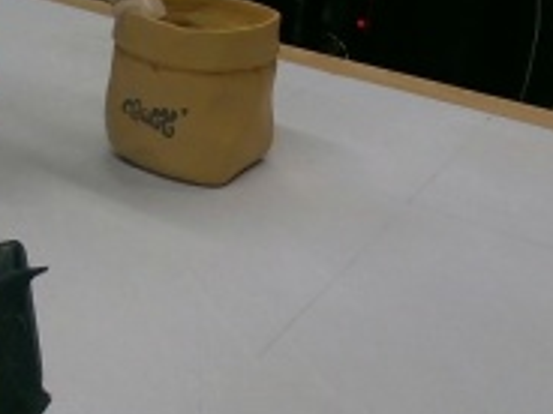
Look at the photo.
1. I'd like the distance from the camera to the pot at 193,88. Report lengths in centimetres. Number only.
29.7
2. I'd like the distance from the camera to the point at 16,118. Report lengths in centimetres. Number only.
37.9
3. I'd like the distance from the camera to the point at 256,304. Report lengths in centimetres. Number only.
24.3
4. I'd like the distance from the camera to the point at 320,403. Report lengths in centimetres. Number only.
20.1
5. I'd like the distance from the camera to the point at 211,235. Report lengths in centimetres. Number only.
28.3
